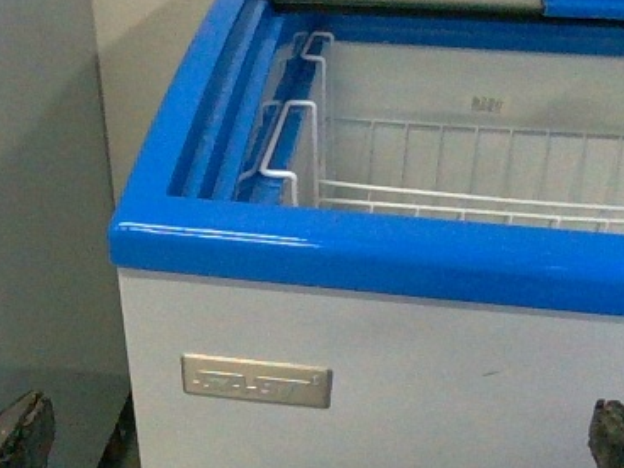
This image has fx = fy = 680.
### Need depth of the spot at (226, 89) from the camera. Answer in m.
0.400 m

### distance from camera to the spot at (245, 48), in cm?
44.2 cm

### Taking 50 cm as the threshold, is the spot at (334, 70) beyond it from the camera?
yes

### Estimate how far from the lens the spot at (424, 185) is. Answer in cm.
83.2 cm

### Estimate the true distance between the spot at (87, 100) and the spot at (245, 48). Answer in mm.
471 mm

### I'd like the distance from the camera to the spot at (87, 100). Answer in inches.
33.2 in

